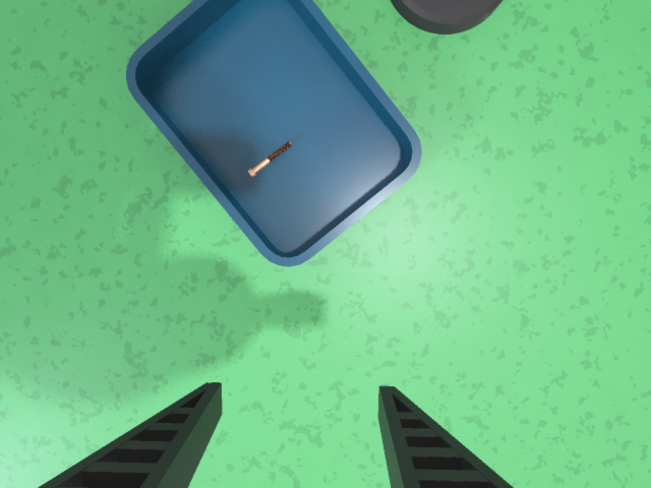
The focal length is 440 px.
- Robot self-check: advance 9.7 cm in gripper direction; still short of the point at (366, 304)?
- Yes
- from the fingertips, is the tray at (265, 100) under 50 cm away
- Yes
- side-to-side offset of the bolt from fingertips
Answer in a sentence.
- With respect to the gripper tips, the lateral displacement of the bolt is 3.6 cm to the left.
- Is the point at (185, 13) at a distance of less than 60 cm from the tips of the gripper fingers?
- Yes
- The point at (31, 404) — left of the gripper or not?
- Yes
